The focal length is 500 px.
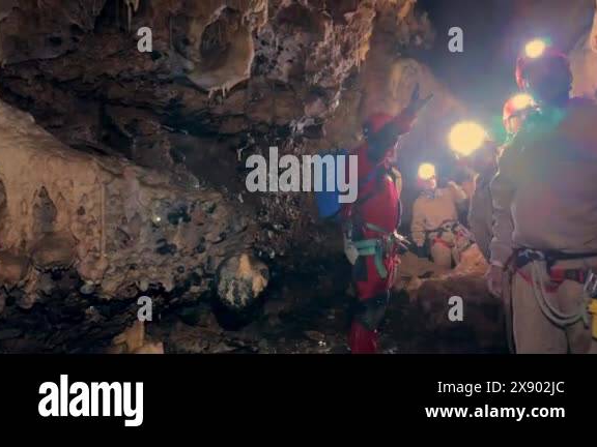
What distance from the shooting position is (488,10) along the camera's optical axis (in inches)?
303

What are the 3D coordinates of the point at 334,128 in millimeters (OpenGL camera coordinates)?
(430, 1139, -5954)

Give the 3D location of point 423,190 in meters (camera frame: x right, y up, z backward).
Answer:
(1.92, 0.50, -7.61)

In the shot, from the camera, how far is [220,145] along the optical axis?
5298 mm

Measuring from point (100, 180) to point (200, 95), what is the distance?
139 cm

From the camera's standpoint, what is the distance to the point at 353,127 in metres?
6.20

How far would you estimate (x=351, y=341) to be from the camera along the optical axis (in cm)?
462

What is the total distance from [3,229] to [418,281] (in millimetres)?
4544

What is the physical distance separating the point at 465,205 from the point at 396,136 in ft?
12.9

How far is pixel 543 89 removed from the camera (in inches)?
126

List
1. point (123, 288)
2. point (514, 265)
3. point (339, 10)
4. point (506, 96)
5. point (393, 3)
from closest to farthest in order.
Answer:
point (514, 265) → point (123, 288) → point (339, 10) → point (393, 3) → point (506, 96)

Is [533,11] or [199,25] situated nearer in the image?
[199,25]

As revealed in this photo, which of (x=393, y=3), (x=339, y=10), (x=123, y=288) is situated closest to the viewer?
(x=123, y=288)

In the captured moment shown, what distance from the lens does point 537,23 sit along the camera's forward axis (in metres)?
7.40

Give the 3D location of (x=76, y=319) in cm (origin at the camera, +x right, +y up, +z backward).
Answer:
(-189, -81, -422)

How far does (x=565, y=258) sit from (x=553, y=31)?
569 cm

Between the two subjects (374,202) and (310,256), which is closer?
(374,202)

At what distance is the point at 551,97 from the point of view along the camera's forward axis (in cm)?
319

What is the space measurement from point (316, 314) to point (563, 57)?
12.3 ft

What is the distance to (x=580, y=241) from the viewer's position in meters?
3.00

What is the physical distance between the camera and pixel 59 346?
4275 mm

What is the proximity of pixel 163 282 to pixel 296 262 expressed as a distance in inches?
69.7

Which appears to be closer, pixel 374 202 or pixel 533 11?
pixel 374 202
